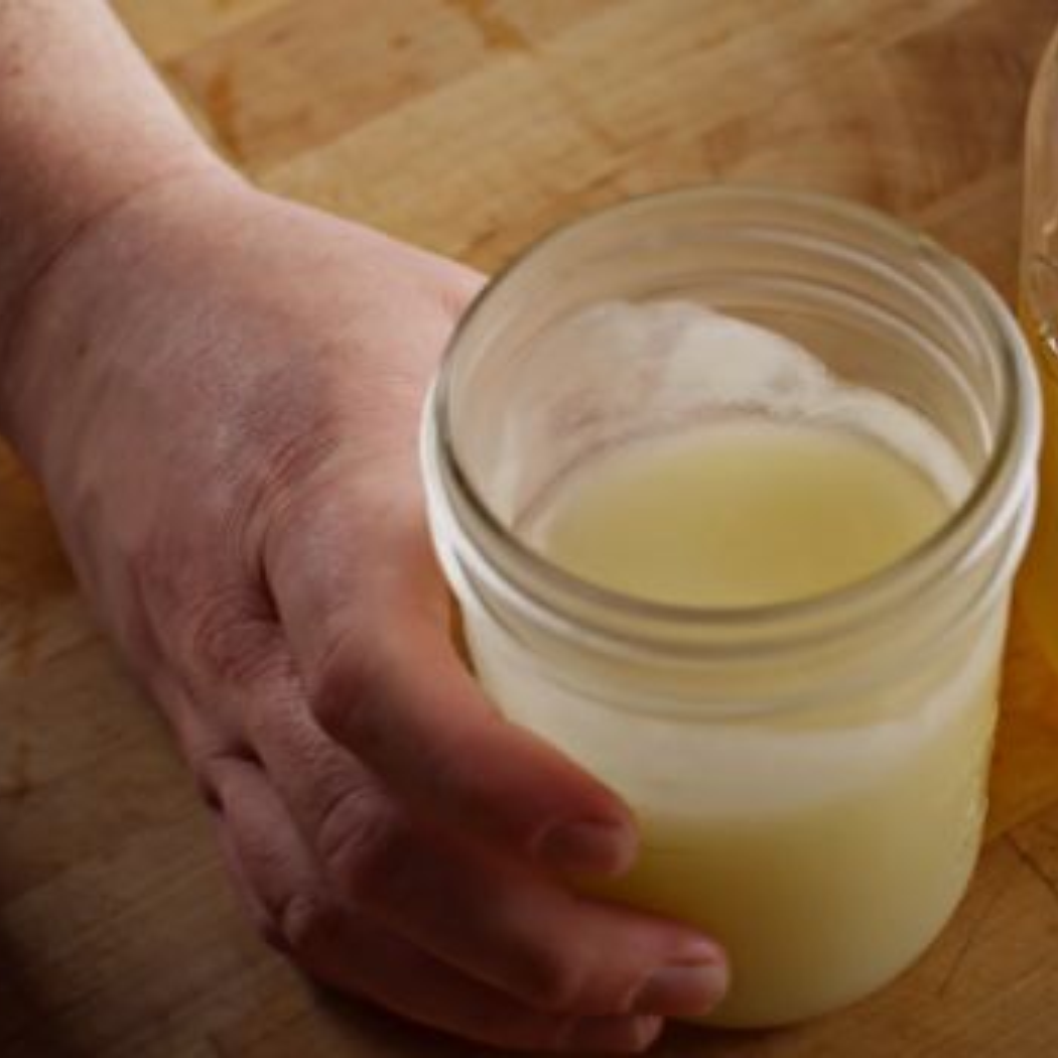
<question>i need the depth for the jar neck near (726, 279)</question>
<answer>It's about 660 millimeters away.</answer>
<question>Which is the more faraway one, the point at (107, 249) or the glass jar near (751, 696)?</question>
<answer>It's the point at (107, 249).</answer>
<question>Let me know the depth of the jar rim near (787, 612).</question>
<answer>The depth is 594 millimeters.</answer>
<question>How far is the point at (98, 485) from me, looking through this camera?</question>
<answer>Approximately 721 millimeters.</answer>
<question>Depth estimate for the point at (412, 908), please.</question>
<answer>Around 661 millimeters.</answer>
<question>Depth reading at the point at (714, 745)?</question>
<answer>It's roughly 621 millimeters from the lens.</answer>
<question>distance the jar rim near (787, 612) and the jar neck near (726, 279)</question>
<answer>82 millimeters</answer>
